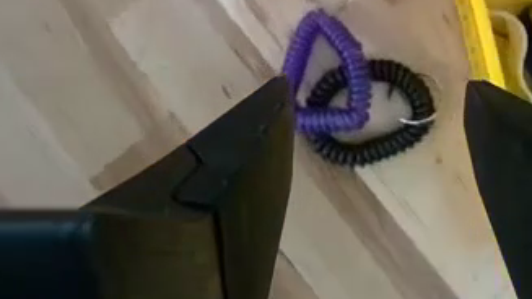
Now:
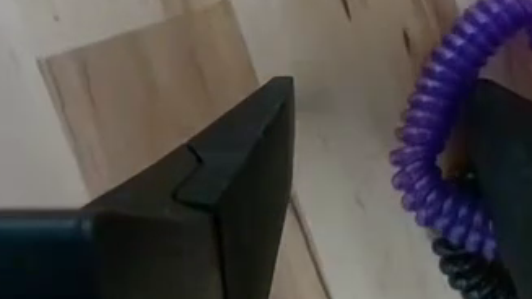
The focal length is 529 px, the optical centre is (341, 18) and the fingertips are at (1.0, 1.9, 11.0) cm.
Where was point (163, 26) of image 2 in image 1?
[145, 138]
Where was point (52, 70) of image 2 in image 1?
[98, 181]
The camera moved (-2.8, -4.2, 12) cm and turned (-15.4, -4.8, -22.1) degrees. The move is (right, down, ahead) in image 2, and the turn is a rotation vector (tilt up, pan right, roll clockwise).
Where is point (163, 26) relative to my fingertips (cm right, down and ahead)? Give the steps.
Same point in image 1: (145, 138)
Lens distortion: small
Without the rotation = (145, 138) rotated by (15.4, 4.8, 22.1) degrees = (191, -75)
Shift in y = -75 - 26 = -101 px
Pixels from centre = -75 - 18 = -93 px
Depth = (focal length * move down - pixels from centre * move ahead) / shift = (529 * (-4.2) - (-93) * 12) / (-101) = (-2221.8 - (-1116)) / (-101) = -1105.8 / (-101) = 10.9 cm
Right of the camera = (x - centre x) * depth / focal length = (163 - 341) * 10.9 / 529 = -3.7 cm
Down from the camera = (y - centre y) * depth / focal length = (26 - 18) * 10.9 / 529 = 0.2 cm
From the fingertips = (right, down, depth) - fingertips = (-3.7, 0.2, 10.9) - (1.0, 1.9, 11.0) = (-4.7, -1.7, -0.1) cm
If I closed now, would that point be between the fingertips? maybe
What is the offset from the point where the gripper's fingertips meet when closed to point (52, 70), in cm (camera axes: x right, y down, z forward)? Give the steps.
Same point in image 1: (98, 181)
Lens distortion: small
Without the rotation = (98, 181) rotated by (15.4, 4.8, 22.1) degrees = (139, -54)
Shift in y = -54 - 70 = -124 px
Pixels from centre = -54 - 18 = -72 px
Depth = (focal length * move down - pixels from centre * move ahead) / shift = (529 * (-4.2) - (-72) * 12) / (-124) = (-2221.8 - (-864)) / (-124) = -1357.8 / (-124) = 10.9 cm
Right of the camera = (x - centre x) * depth / focal length = (52 - 341) * 10.9 / 529 = -6.0 cm
Down from the camera = (y - centre y) * depth / focal length = (70 - 18) * 10.9 / 529 = 1.1 cm
From the fingertips = (right, down, depth) - fingertips = (-6.0, 1.1, 10.9) - (1.0, 1.9, 11.0) = (-7.0, -0.8, -0.1) cm
If I closed now, would that point be between the fingertips? no
